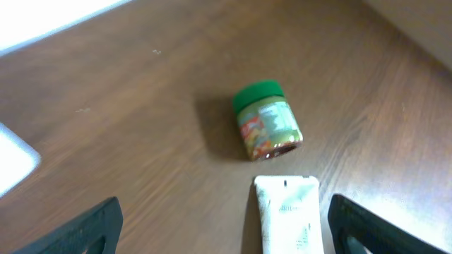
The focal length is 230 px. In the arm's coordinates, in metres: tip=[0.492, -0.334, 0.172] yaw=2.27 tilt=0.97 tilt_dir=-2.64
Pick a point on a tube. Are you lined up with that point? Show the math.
Tube: pixel (287, 192)
Where the gripper would land if lowered vertically: (179, 231)
Offset right in the image ~ 0.118 m
Offset up in the image ~ 0.043 m
Image right, in the arm's axes = (cos(yaw), sin(yaw)) = (cos(2.27), sin(2.27)) = (-0.644, 0.765)
Image up, in the arm's axes = (-sin(yaw), cos(yaw)) = (-0.765, -0.644)
Move = offset right * image right + offset up * image up = 0.118 * (-0.644, 0.765) + 0.043 * (-0.765, -0.644) = (-0.109, 0.063) m
Goal = tip + move = (0.492, -0.334) + (-0.109, 0.063) = (0.383, -0.271) m
Length of the move = sqrt((-0.109)**2 + 0.063**2) = 0.126 m
Lined up (within 0.02 m)? 0.126 >= 0.02, so no
